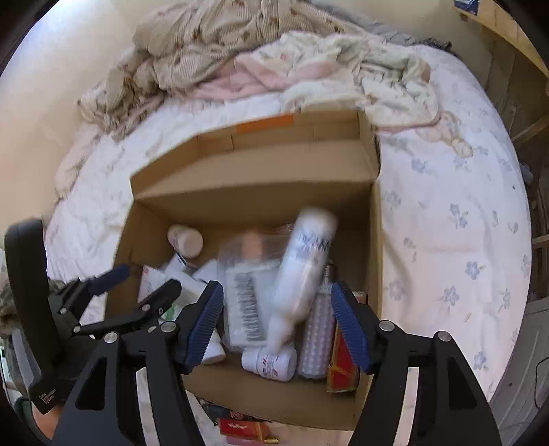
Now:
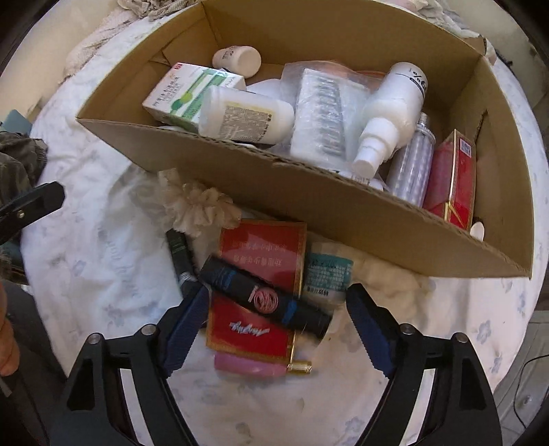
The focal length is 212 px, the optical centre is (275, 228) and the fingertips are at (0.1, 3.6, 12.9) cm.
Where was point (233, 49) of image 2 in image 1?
[178, 235]
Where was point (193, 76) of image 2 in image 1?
[159, 283]
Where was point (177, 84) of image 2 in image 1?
[152, 290]
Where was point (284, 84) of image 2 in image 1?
[220, 271]
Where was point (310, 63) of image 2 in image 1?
[235, 244]
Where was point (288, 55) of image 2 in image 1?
[221, 225]
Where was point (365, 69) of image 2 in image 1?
[280, 224]
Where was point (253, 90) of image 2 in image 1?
[201, 277]
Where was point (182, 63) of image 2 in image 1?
[148, 267]
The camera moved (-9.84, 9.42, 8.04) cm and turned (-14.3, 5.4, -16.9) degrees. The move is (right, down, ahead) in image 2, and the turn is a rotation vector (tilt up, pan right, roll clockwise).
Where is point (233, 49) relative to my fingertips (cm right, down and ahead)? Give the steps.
In image 1: (178, 235)
Lens distortion: too large to triangulate
Depth ≈ 15.8 cm
Right of the camera ≈ -4.4 cm
Down from the camera ≈ -18.6 cm
Offset = (right, down, depth) − fingertips = (-4.4, -18.6, 15.8) − (0.1, 3.6, 12.9) = (-4.5, -22.2, 2.9) cm
Between the fingers? no
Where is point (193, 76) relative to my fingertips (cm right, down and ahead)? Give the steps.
In image 1: (159, 283)
Lens distortion: too large to triangulate
Depth ≈ 13.4 cm
Right of the camera ≈ -7.0 cm
Down from the camera ≈ -12.9 cm
Offset = (right, down, depth) − fingertips = (-7.0, -12.9, 13.4) − (0.1, 3.6, 12.9) = (-7.1, -16.5, 0.5) cm
Between the fingers? no
